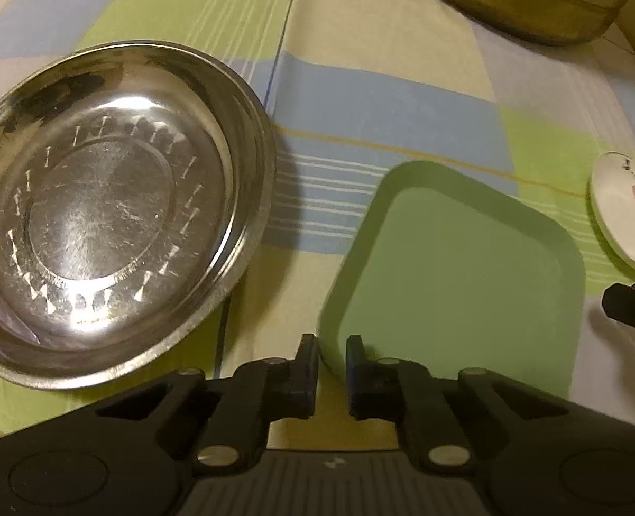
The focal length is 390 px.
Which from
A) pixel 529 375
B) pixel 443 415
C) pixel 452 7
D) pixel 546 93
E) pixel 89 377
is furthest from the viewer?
pixel 452 7

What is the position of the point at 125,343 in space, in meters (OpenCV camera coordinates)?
(-0.088, 0.039, 0.163)

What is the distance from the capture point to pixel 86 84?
20.9 cm

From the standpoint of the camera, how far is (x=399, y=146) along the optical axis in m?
0.240

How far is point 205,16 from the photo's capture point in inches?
10.98

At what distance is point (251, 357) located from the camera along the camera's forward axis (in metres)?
0.183

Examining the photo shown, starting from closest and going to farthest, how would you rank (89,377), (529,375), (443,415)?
1. (443,415)
2. (89,377)
3. (529,375)

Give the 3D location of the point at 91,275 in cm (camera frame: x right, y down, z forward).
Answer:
(-12.0, 1.0, 18.4)

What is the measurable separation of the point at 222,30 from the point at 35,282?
0.232 meters

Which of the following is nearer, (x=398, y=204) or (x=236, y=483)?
(x=236, y=483)

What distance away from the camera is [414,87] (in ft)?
0.866

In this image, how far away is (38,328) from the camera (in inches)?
6.56

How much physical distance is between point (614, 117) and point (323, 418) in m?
0.378

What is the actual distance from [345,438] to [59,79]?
0.277 meters

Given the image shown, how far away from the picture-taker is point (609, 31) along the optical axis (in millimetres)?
372

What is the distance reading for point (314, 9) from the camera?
29.2 centimetres

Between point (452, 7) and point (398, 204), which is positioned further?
point (452, 7)

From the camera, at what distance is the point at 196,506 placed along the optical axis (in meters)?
0.048

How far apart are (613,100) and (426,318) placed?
1.102 ft

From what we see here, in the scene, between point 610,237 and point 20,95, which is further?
point 610,237

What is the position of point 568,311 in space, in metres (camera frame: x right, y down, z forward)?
(0.152, 0.034, 0.204)

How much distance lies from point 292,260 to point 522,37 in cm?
32.9

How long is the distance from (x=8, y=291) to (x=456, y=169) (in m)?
0.281
